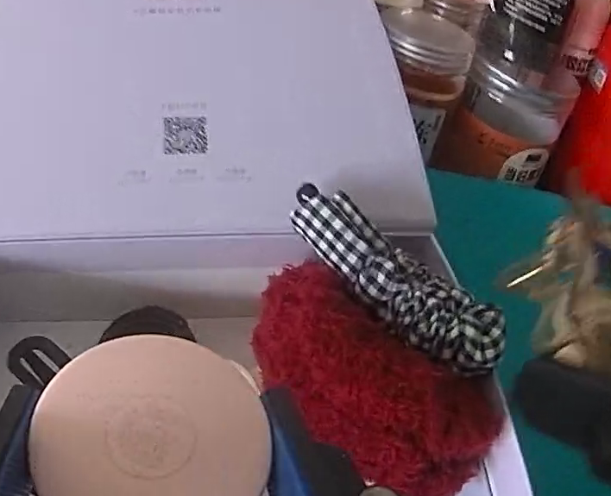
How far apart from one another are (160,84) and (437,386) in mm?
175

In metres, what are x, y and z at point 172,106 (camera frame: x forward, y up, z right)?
(0.229, 0.064, -0.058)

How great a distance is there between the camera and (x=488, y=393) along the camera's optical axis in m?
0.191

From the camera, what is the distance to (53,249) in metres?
0.202

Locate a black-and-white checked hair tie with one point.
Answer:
(400, 291)

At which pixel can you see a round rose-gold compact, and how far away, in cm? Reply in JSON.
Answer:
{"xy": [148, 448], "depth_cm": 9.6}

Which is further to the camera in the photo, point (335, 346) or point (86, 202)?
point (86, 202)

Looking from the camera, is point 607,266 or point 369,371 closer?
point 607,266

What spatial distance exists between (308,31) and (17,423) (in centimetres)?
23.6

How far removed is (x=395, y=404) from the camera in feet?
0.540

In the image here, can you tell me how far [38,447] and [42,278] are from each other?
14.0 cm

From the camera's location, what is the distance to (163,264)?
221 mm

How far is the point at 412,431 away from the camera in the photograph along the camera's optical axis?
6.52 inches

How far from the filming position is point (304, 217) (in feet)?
0.685

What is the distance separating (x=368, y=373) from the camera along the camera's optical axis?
0.556 feet

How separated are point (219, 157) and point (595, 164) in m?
0.288

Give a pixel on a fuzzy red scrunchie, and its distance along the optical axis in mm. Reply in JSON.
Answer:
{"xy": [374, 397], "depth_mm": 167}

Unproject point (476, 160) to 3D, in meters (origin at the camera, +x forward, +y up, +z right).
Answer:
(0.327, 0.054, 0.112)

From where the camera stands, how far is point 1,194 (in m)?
0.197

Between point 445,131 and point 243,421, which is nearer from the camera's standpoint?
point 243,421
